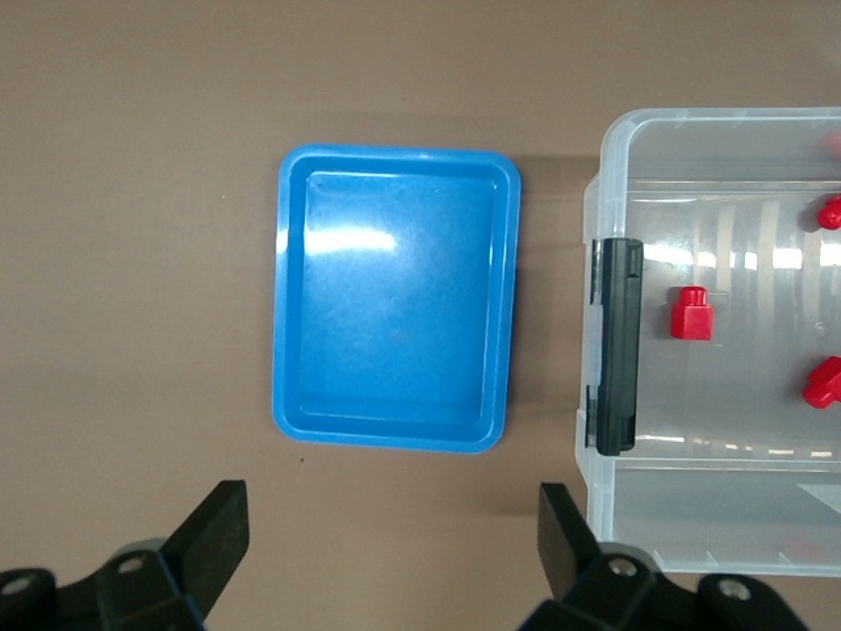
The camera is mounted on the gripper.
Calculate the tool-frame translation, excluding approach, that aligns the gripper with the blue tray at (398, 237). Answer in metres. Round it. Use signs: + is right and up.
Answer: [-0.02, 0.12]
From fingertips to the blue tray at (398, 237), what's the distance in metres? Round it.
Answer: 0.45
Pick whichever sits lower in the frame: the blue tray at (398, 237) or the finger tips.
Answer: the finger tips
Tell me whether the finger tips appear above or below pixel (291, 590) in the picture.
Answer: above
